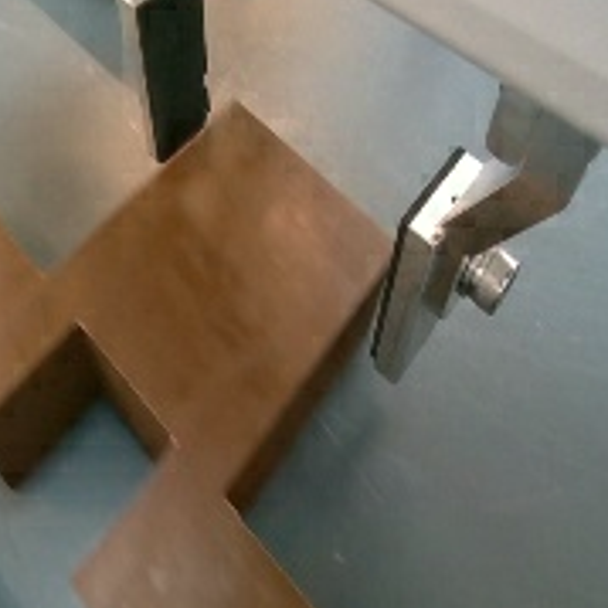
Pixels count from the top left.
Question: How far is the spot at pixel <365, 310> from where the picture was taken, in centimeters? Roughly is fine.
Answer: 14

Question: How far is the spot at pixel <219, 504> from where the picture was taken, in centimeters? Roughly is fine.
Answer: 11

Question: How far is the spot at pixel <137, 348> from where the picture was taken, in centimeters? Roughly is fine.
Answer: 12

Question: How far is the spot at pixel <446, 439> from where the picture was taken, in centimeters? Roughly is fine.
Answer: 16

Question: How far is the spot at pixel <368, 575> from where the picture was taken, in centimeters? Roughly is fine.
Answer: 14

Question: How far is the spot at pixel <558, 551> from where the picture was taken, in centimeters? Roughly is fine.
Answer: 15

